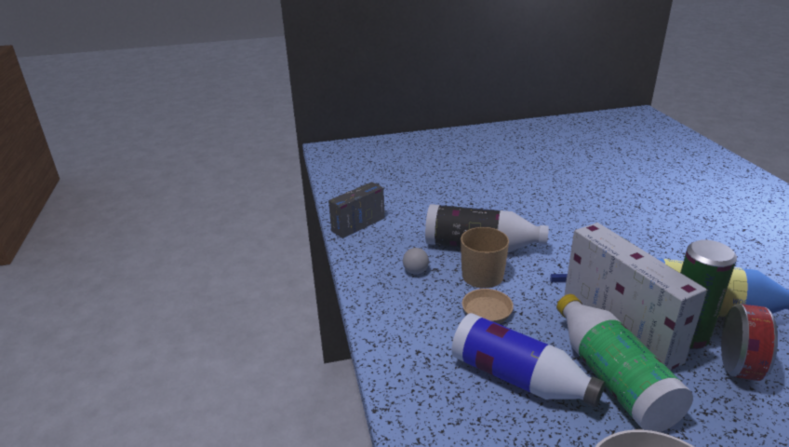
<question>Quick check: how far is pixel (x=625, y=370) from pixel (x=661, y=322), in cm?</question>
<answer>8 cm</answer>
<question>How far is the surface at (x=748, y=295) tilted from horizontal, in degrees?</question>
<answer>58°</answer>
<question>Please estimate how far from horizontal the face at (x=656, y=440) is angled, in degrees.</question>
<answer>88°</answer>
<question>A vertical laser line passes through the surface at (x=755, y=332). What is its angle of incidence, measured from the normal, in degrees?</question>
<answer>37°</answer>
